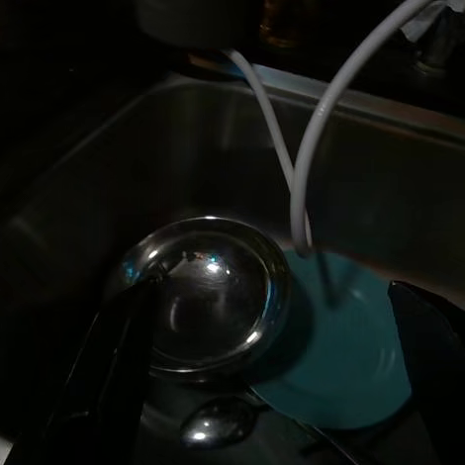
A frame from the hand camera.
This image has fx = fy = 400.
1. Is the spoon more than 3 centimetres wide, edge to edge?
yep
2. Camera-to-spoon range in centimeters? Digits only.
37.4
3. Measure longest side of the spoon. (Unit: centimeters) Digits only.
7.4
